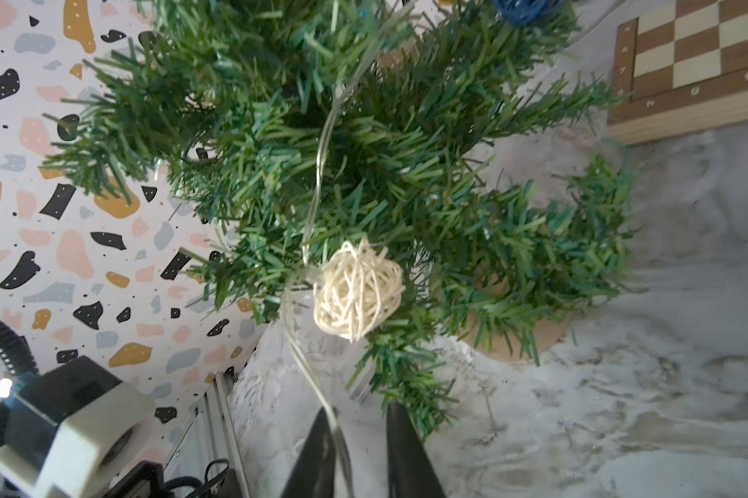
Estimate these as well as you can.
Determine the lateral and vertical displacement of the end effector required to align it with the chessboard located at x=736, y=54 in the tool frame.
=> 264 millimeters right, then 83 millimeters up
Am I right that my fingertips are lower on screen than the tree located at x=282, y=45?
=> yes
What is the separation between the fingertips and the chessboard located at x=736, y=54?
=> 346 millimeters
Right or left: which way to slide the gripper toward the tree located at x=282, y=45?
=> left
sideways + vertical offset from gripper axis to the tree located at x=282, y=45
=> 31 millimeters left, then 88 millimeters up
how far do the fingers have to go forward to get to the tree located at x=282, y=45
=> 79 millimeters
